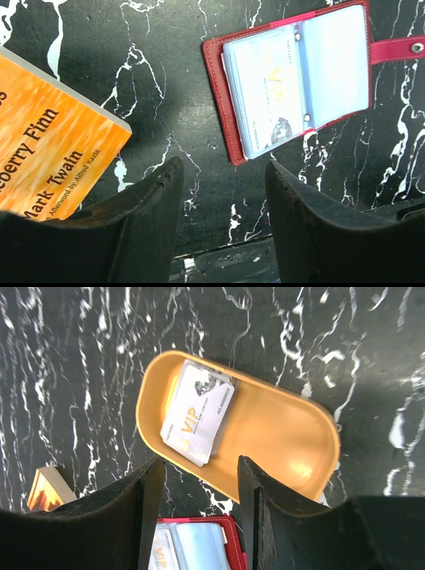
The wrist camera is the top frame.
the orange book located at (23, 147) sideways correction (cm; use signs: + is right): -11.2
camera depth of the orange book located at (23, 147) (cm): 15.5
